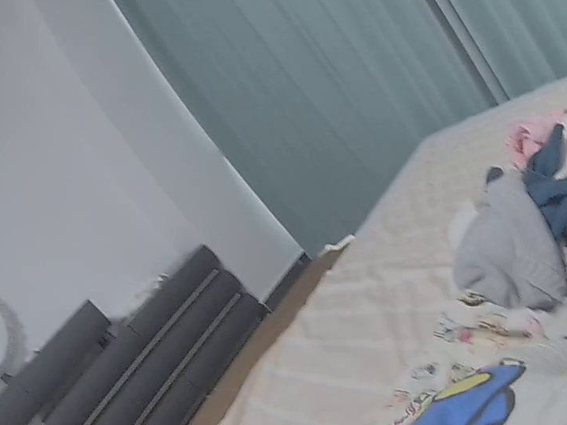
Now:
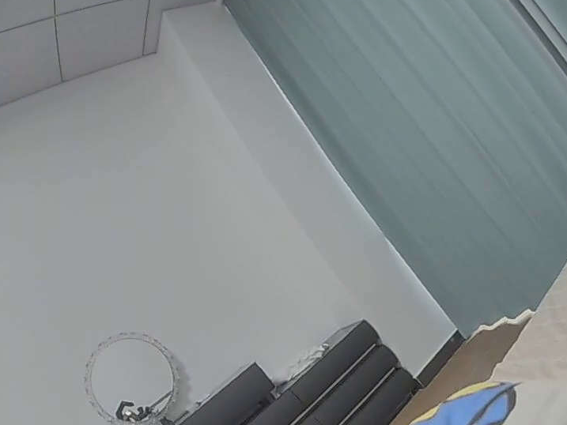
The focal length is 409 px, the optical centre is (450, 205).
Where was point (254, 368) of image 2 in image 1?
[88, 306]
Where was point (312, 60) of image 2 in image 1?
out of view
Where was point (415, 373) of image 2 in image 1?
[261, 297]
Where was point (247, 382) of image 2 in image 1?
[82, 322]
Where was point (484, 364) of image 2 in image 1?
[320, 276]
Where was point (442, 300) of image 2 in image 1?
[286, 221]
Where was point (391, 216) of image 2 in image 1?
[228, 132]
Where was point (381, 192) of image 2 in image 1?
[216, 105]
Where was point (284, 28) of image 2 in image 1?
out of view
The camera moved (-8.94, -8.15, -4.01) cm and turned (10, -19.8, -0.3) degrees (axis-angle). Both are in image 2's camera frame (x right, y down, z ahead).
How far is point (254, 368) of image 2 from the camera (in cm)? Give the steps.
In image 1: (88, 306)
Lens distortion: too large to triangulate
Estimated depth: about 183.6 cm
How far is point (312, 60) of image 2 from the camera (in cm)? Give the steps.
In image 1: out of view, so can't triangulate
Estimated depth: about 229.0 cm
